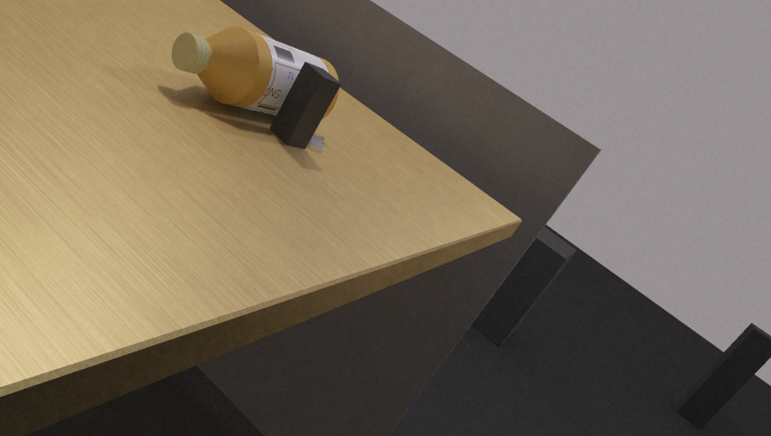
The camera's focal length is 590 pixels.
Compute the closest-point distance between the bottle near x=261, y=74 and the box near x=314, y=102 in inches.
0.3 inches

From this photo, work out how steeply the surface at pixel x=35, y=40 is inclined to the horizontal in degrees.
0 degrees

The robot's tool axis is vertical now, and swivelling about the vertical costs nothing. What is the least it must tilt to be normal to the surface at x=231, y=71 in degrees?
85 degrees

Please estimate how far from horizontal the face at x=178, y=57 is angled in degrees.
90 degrees

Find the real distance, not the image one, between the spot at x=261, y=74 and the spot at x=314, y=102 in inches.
1.9 inches

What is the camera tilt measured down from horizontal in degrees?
18 degrees

